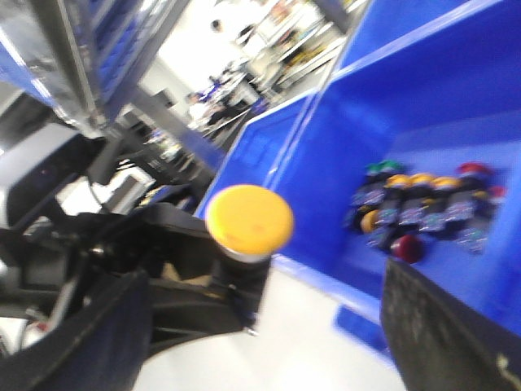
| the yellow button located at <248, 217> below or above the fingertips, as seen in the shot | above |
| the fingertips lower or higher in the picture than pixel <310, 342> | higher |
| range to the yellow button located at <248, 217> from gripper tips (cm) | 6.3 |
